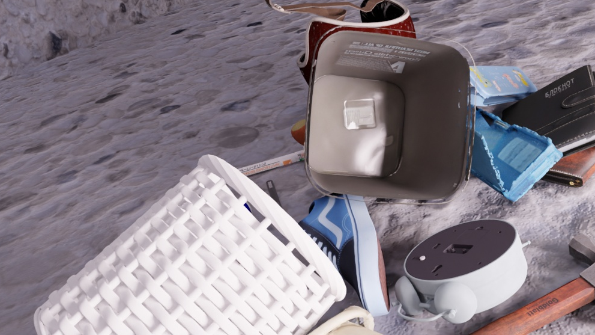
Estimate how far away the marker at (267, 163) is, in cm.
94.7
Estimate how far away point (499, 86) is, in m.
0.870
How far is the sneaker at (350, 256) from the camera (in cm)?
63.4
